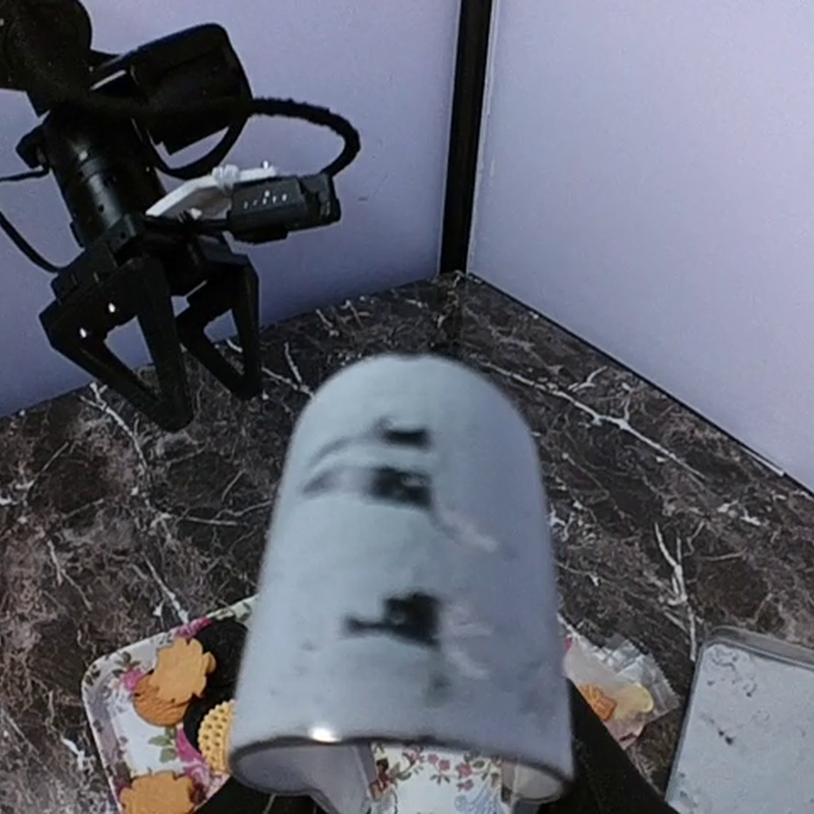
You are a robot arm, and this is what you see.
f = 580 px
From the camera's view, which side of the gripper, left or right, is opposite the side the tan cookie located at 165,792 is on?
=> right
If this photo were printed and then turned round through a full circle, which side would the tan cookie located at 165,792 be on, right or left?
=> left
